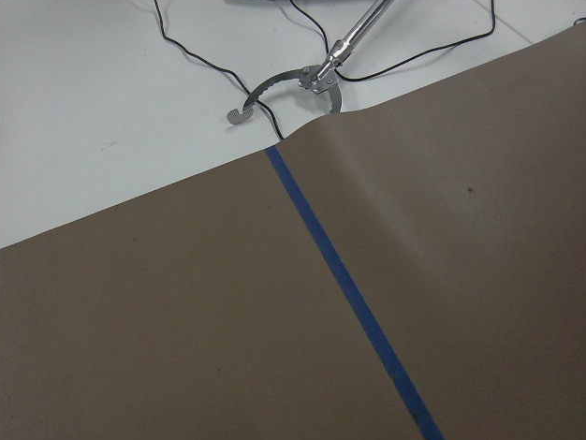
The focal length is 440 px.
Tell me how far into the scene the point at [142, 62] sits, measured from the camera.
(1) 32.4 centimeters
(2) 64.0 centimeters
(2)
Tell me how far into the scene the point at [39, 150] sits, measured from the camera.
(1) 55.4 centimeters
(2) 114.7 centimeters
(1)
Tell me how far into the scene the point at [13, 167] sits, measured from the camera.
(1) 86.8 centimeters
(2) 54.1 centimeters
(2)
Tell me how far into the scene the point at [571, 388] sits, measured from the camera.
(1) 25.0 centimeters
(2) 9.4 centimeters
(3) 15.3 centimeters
(1)
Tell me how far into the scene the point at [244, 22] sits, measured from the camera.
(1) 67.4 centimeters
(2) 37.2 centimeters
(1)
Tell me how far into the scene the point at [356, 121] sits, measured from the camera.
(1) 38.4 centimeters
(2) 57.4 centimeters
(1)
